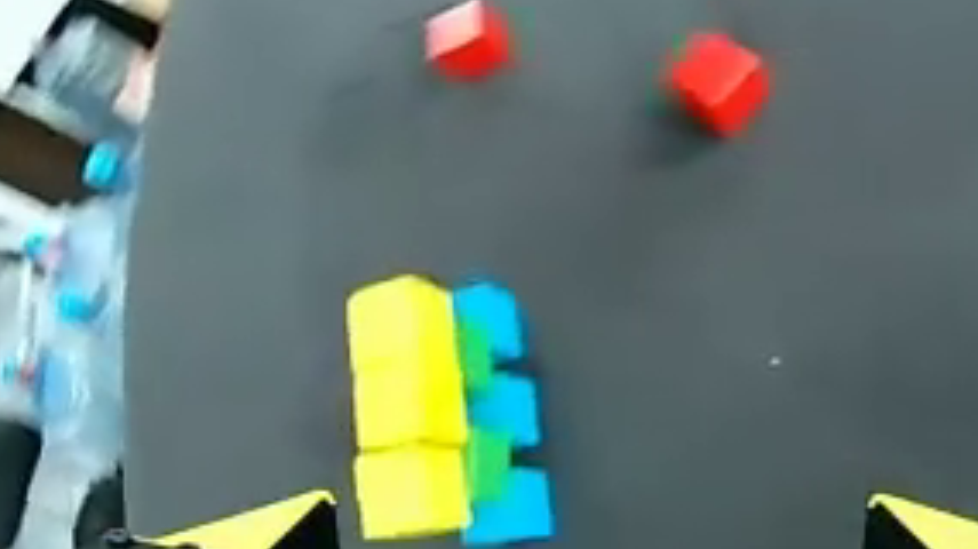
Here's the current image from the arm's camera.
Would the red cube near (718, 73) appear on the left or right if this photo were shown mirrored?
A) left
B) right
A) left

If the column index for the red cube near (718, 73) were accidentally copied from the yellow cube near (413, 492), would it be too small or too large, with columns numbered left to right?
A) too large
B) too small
B) too small

